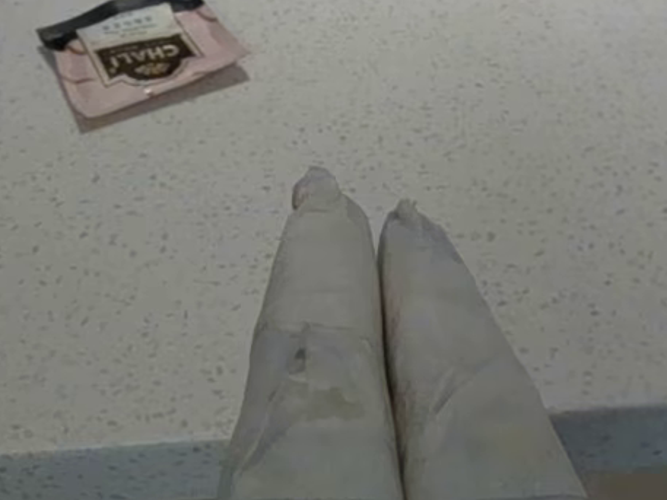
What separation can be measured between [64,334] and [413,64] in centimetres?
22.3

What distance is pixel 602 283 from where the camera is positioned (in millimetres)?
369

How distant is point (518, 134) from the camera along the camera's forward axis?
436 millimetres

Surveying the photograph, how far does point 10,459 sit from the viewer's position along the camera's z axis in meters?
0.324

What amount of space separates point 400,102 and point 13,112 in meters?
0.190

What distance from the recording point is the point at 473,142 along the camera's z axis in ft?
1.423

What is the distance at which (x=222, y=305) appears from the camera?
1.214 feet

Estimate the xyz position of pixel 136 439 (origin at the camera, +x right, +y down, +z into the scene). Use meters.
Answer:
(-0.069, 0.067, 0.325)

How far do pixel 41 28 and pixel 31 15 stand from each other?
0.027m

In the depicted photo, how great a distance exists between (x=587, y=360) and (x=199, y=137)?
0.678 feet

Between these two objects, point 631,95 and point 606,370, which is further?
point 631,95

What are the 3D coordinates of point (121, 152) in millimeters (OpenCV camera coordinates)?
(-99, -45, 440)

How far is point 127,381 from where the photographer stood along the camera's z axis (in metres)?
0.343

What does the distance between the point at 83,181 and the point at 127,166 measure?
0.068 feet

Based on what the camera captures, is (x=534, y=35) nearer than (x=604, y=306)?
No

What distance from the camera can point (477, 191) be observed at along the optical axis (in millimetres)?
409

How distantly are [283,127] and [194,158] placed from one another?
0.147 ft

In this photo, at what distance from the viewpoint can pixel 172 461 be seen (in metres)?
0.328

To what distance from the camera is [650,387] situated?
1.098ft

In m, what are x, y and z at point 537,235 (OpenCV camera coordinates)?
(0.083, -0.005, 0.389)

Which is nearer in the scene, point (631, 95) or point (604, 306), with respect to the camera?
point (604, 306)
